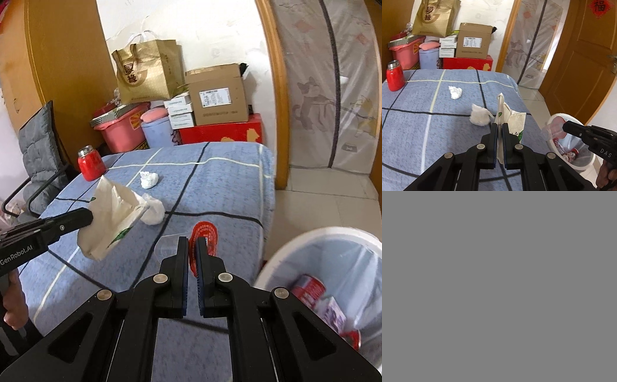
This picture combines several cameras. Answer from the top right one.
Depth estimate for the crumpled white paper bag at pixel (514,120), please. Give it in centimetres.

I'd estimate 15.2 cm.

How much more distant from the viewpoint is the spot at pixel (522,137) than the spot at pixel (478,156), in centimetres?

Around 16.8 cm deeper.

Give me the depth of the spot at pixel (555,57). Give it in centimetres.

Depth: 124.8 cm.

